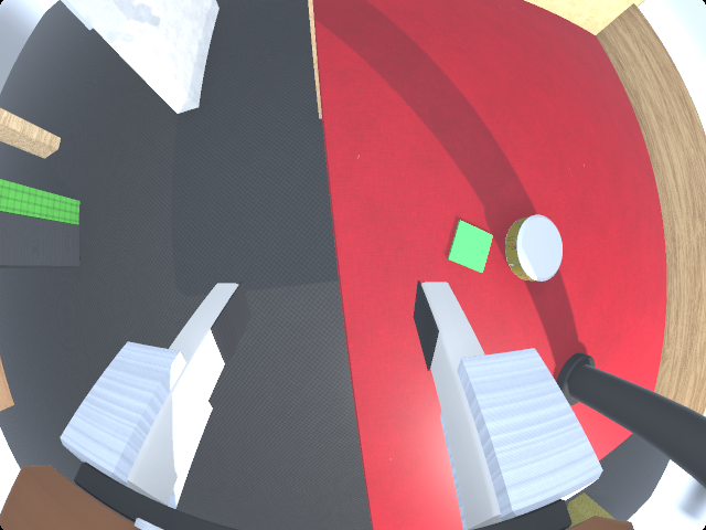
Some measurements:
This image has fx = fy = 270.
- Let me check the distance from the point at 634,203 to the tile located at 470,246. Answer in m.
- 0.463 m
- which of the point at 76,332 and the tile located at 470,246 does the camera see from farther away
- the point at 76,332
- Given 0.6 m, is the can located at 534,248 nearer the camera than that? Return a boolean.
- true
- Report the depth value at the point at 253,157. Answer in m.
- 0.947 m
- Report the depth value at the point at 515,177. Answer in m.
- 0.320 m
